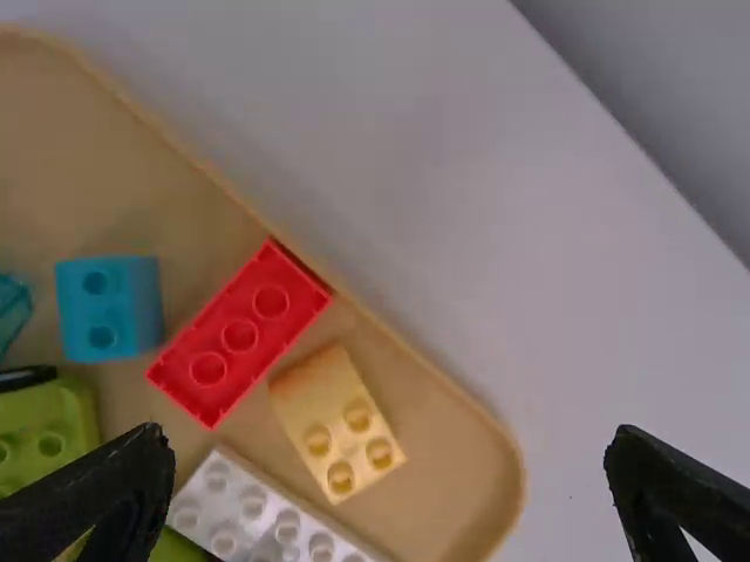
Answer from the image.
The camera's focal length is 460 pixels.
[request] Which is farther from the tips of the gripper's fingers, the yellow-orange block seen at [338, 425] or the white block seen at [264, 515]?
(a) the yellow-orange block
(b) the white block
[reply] b
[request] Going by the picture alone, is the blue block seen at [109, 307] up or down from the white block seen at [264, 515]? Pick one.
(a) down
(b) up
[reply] b
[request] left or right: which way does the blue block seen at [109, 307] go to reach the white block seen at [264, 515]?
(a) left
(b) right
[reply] b
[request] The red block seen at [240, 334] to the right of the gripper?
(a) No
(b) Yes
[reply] a
